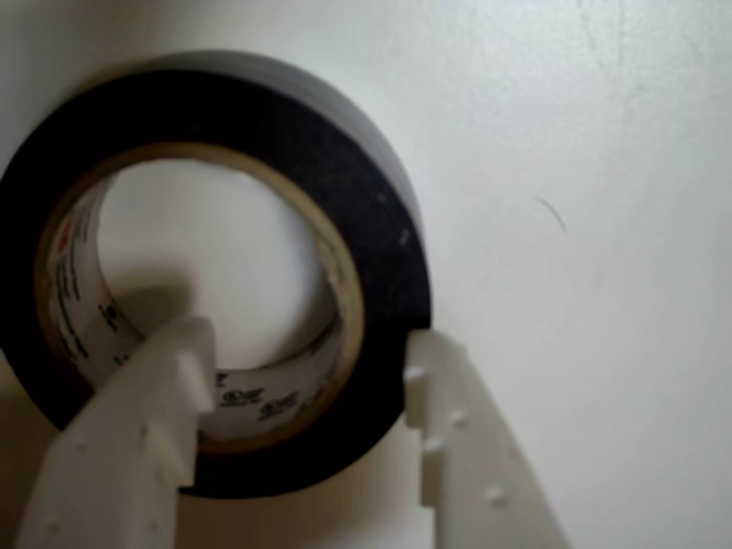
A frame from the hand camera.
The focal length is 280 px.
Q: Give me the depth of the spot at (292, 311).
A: Around 127 mm.
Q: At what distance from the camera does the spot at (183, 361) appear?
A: Around 83 mm.
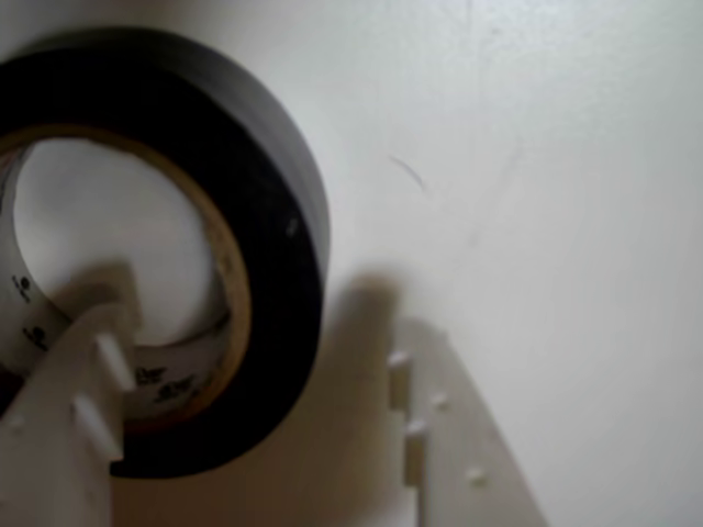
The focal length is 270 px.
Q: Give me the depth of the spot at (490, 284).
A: Around 116 mm.
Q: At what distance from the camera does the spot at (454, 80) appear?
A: Around 97 mm.
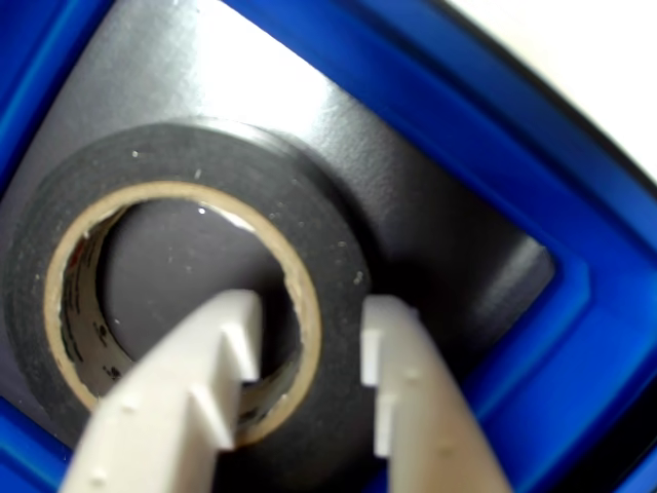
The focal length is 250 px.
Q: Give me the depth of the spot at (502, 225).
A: Around 116 mm.
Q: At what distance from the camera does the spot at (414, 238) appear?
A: Around 118 mm.
